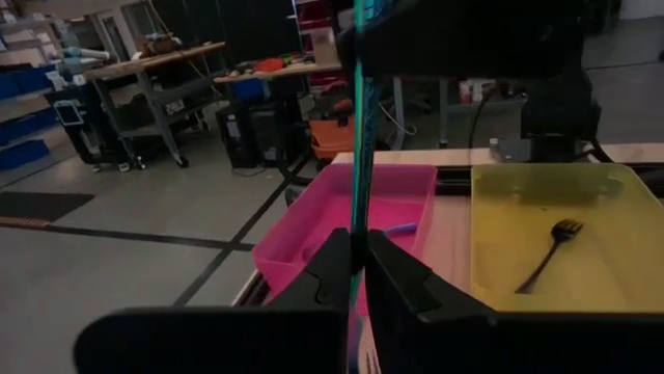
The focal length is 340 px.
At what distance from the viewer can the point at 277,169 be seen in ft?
9.34

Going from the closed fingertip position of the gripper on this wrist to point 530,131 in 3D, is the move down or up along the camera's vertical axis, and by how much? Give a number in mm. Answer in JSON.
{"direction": "up", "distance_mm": 104}

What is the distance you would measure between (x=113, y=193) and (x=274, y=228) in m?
3.14

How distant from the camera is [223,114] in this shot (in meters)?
2.85

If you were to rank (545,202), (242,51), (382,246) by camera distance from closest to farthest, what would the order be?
1. (382,246)
2. (545,202)
3. (242,51)

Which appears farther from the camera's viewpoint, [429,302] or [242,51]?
[242,51]

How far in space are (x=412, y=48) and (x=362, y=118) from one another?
0.104ft

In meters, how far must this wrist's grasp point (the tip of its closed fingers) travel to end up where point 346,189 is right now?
0.48

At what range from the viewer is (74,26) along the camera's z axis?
168.95 inches

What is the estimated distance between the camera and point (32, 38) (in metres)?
4.35

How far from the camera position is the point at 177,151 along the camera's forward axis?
3.24m

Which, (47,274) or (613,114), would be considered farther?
(613,114)

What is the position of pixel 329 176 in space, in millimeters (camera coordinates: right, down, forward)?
(-8, -23, 571)

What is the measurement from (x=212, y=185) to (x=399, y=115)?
5.397 ft

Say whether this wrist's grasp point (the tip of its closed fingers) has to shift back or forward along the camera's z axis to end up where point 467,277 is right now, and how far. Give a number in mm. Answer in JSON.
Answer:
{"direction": "forward", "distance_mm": 284}

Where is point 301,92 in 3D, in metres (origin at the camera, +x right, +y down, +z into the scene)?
(-0.308, -0.908, 3.147)

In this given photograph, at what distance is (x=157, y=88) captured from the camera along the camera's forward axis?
3371 millimetres

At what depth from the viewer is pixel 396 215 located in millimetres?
523

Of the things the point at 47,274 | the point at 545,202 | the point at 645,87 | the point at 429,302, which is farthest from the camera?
the point at 645,87

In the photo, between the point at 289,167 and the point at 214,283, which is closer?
the point at 214,283

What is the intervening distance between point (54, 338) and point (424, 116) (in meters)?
3.04

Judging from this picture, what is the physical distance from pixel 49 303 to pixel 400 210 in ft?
7.04

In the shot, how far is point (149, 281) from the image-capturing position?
181.8 centimetres

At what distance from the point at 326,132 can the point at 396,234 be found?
207.7 centimetres

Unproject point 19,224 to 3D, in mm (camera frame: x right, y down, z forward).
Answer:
(-2577, 286, 2718)

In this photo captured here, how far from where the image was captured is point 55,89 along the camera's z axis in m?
3.19

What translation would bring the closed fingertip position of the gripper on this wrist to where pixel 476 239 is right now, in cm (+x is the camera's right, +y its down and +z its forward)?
(18.0, 4.7, 33.8)
